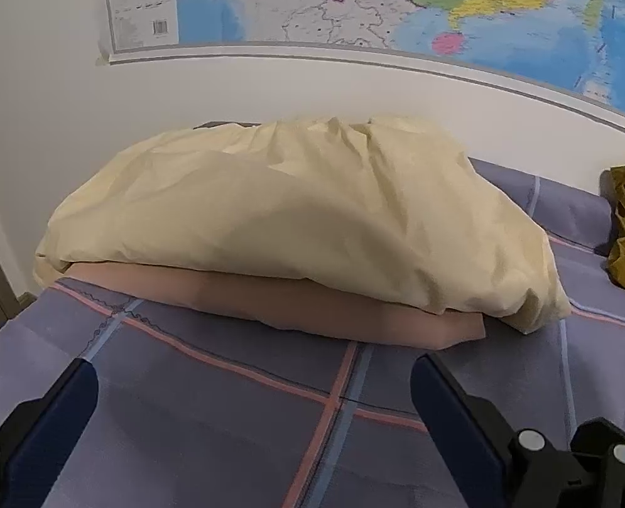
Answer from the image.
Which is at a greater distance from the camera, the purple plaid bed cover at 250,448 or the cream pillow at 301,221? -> the cream pillow
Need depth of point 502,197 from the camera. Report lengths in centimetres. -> 32cm
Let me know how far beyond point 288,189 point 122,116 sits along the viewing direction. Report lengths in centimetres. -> 31cm
